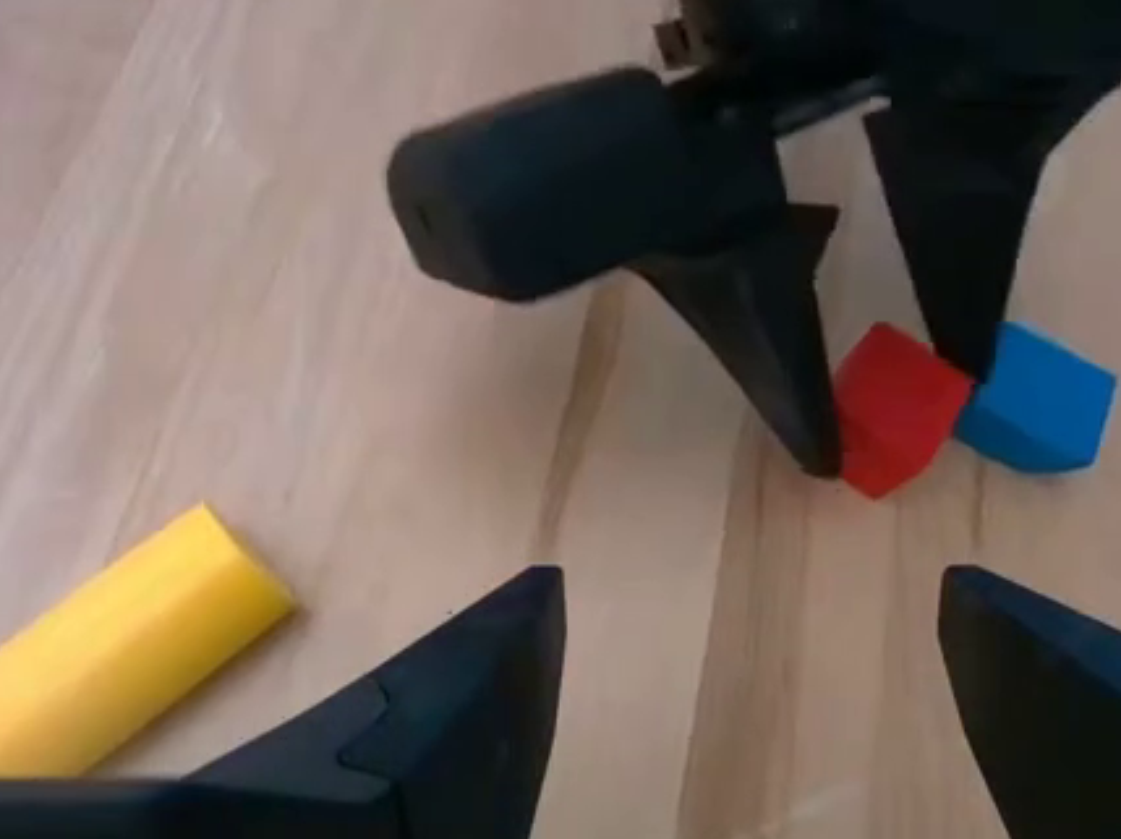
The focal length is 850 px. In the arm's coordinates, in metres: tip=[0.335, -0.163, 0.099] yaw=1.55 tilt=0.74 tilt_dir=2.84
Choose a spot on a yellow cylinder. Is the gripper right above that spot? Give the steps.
Yellow cylinder: pixel (100, 639)
Going straight down, the gripper lands at: (607, 689)
Gap right in the image ≈ -0.102 m
Gap up in the image ≈ 0.005 m
Image right, in the arm's axes = (cos(yaw), sin(yaw)) = (cos(1.55), sin(1.55)) = (0.021, 1.000)
Image up, in the arm's axes = (-sin(yaw), cos(yaw)) = (-1.000, 0.021)
Move = gap right * image right + gap up * image up = -0.102 * (0.021, 1.000) + 0.005 * (-1.000, 0.021) = (-0.007, -0.102) m
New position = tip + move = (0.335, -0.163) + (-0.007, -0.102) = (0.328, -0.265) m
Distance to move = sqrt((-0.007)^2 + (-0.102)^2) = 0.102 m
Lined up (within 0.02 m)? 0.102 >= 0.02, so no
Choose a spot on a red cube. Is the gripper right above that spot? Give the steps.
Red cube: pixel (897, 403)
Going straight down, the gripper lands at: (607, 689)
Gap right in the image ≈ 0.064 m
Gap up in the image ≈ 0.066 m
Image right, in the arm's axes = (cos(yaw), sin(yaw)) = (cos(1.55), sin(1.55)) = (0.021, 1.000)
Image up, in the arm's axes = (-sin(yaw), cos(yaw)) = (-1.000, 0.021)
Move = gap right * image right + gap up * image up = 0.064 * (0.021, 1.000) + 0.066 * (-1.000, 0.021) = (-0.065, 0.065) m
New position = tip + move = (0.335, -0.163) + (-0.065, 0.065) = (0.270, -0.098) m
Distance to move = sqrt((-0.065)^2 + 0.065^2) = 0.092 m
Lined up (within 0.02 m)? 0.092 >= 0.02, so no
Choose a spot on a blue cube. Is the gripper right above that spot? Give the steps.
Blue cube: pixel (1041, 401)
Going straight down, the gripper lands at: (607, 689)
Gap right in the image ≈ 0.110 m
Gap up in the image ≈ 0.075 m
Image right, in the arm's axes = (cos(yaw), sin(yaw)) = (cos(1.55), sin(1.55)) = (0.021, 1.000)
Image up, in the arm's axes = (-sin(yaw), cos(yaw)) = (-1.000, 0.021)
Move = gap right * image right + gap up * image up = 0.110 * (0.021, 1.000) + 0.075 * (-1.000, 0.021) = (-0.073, 0.112) m
New position = tip + move = (0.335, -0.163) + (-0.073, 0.112) = (0.262, -0.051) m
Distance to move = sqrt((-0.073)^2 + 0.112^2) = 0.134 m
Lined up (within 0.02 m)? 0.134 >= 0.02, so no
